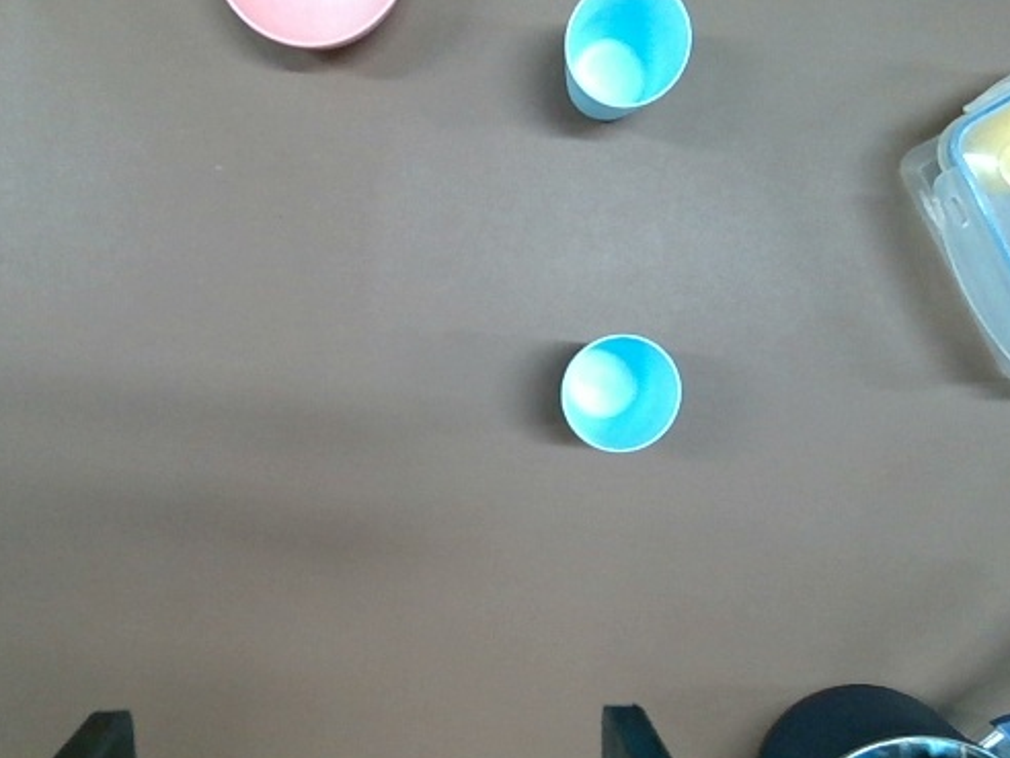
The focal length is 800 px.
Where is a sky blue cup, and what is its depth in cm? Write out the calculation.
Location: (631, 25)
Edges: (565, 48), (690, 48)
Size in the image = 690 - 565 = 125 px
Real size ~ 8.3 cm
Depth = focal length * real size / size in the image = 800 * 8.3 / 125 = 53.1 cm
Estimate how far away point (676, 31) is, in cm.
50.4
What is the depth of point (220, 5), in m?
0.57
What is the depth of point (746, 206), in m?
0.57
